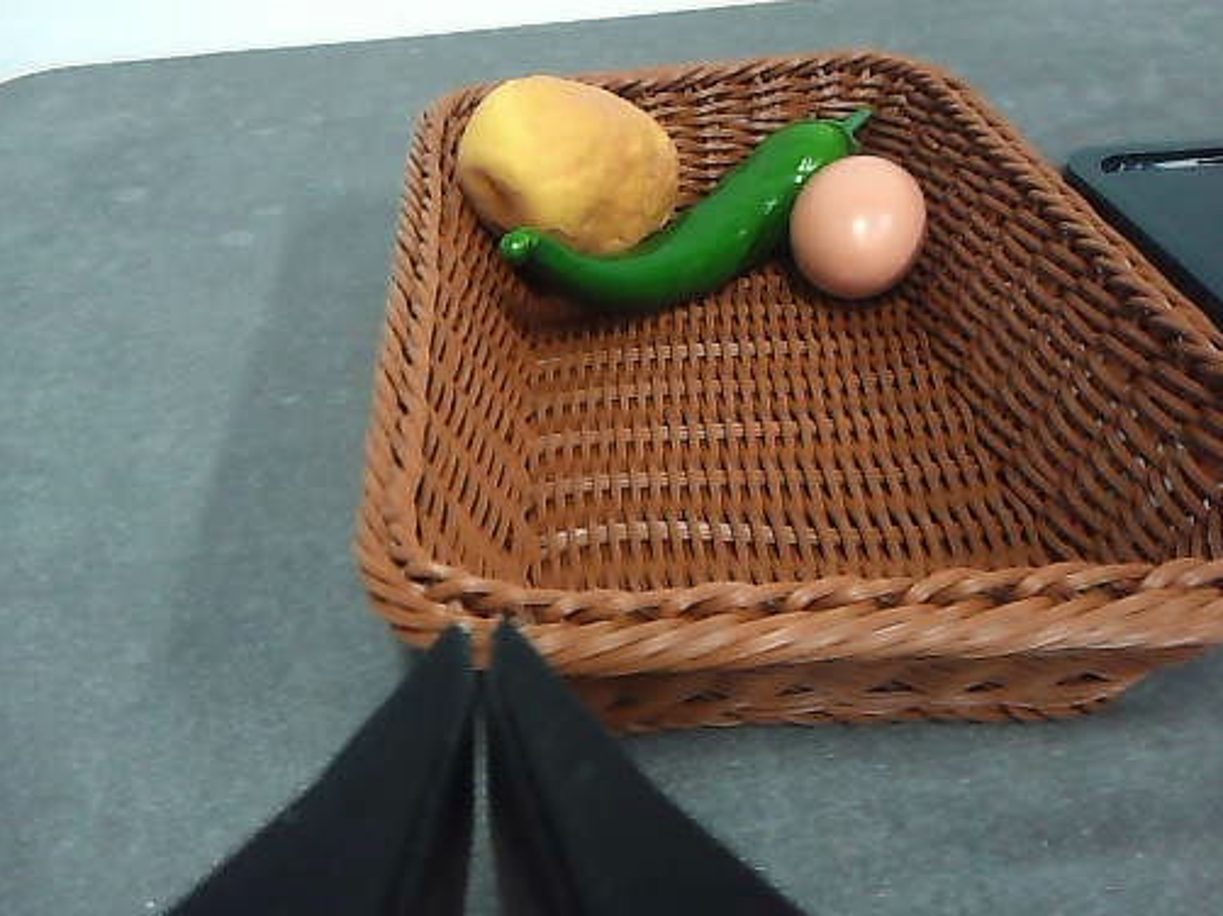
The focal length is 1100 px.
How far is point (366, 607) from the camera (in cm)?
29.3
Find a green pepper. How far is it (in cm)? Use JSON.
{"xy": [695, 242], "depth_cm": 37.1}
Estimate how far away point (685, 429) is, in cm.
32.9
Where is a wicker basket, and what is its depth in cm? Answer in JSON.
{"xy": [783, 620], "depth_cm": 19.6}
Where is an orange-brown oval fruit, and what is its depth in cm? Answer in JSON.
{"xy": [571, 159], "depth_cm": 34.6}
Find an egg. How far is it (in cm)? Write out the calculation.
Position in the image: (861, 227)
Opposite edges: (858, 157), (858, 298)
Span in pixels = 298 - 157 = 141 px
Actual span ≈ 4.8 cm
Distance from the camera = focal length · actual span / span in pixels = 1100 · 4.8 / 141 = 37.4 cm
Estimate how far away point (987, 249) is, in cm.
33.6
